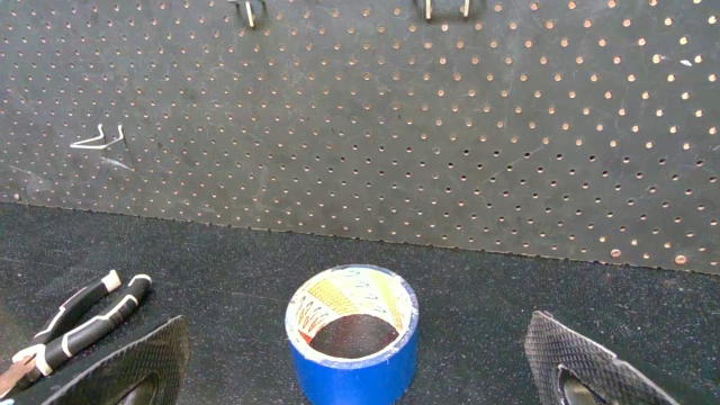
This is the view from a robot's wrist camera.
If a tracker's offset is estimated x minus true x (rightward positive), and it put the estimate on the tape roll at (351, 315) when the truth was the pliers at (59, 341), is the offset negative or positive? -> positive
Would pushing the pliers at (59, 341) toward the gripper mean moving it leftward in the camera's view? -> no
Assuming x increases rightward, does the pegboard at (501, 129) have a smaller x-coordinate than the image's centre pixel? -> no
